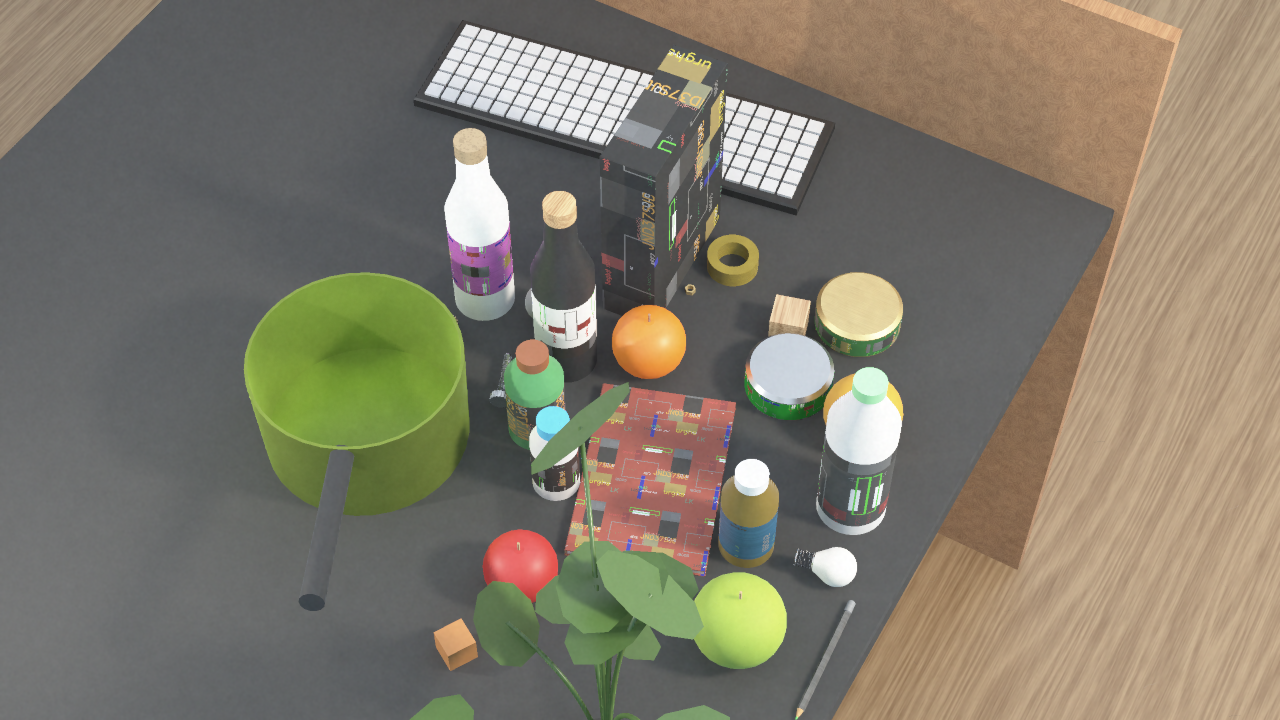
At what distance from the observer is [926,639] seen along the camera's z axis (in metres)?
2.607

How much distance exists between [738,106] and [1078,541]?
889mm

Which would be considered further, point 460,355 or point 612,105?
point 612,105

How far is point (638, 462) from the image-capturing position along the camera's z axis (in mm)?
1889

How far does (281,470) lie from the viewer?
1859 millimetres

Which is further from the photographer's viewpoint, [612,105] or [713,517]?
[612,105]

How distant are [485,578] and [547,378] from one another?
0.192 m

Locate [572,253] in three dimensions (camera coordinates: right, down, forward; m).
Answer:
(-0.061, -0.097, 1.824)

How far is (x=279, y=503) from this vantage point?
187.3cm

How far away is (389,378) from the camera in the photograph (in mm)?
1953

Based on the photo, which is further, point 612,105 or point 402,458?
point 612,105

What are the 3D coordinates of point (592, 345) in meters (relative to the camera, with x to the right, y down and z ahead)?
(-0.046, -0.014, 1.933)

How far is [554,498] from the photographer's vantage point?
1.872 meters

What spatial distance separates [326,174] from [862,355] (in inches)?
23.54

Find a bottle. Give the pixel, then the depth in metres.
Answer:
(478, 233), 1.892 metres

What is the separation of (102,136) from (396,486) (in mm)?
587

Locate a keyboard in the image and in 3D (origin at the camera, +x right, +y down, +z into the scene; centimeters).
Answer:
[599, 101], at (-4.3, -27.7, 215.7)

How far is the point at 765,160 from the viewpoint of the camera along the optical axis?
2.104 metres

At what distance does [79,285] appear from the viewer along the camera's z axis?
202.6cm
